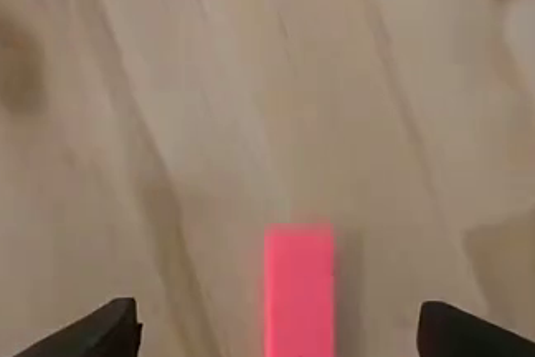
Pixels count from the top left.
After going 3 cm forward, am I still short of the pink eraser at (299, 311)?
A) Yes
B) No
A
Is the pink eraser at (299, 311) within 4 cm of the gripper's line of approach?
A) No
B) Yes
B
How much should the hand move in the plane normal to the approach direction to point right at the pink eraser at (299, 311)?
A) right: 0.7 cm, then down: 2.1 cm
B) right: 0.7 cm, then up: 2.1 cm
A
